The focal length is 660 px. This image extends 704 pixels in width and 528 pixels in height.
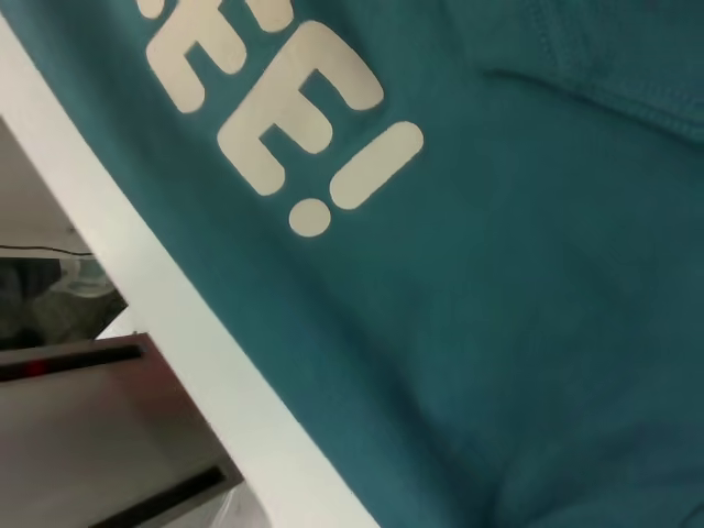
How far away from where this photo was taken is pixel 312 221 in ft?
0.797

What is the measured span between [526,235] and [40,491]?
0.399 meters

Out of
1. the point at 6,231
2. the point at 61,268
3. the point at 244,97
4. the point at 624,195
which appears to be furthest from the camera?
the point at 61,268

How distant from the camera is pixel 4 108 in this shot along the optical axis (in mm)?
291

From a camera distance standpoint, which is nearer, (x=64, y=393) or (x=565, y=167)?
(x=565, y=167)

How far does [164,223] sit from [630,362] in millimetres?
176

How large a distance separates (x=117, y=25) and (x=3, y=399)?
1.128 ft

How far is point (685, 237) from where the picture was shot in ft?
0.642

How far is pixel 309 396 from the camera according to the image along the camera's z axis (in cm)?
24.0

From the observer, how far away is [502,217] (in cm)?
21.3

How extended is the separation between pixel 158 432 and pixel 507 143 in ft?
1.508

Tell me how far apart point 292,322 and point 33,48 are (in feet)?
0.532

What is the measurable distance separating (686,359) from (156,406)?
0.494 m

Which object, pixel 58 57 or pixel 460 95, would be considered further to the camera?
pixel 58 57

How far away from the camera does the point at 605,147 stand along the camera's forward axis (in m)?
0.202

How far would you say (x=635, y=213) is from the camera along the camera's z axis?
0.657 feet

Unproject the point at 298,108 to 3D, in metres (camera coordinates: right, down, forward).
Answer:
(-0.022, -0.057, 0.241)

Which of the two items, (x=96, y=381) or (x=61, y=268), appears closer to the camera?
(x=96, y=381)

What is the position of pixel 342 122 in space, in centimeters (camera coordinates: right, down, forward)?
(-0.6, -5.1, 23.5)

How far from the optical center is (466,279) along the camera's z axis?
21.9 cm

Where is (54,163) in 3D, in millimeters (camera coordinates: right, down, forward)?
(-128, -43, 283)

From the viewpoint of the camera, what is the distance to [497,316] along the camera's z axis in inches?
8.47

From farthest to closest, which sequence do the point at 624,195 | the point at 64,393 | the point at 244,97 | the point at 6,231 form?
the point at 6,231 > the point at 64,393 > the point at 244,97 > the point at 624,195
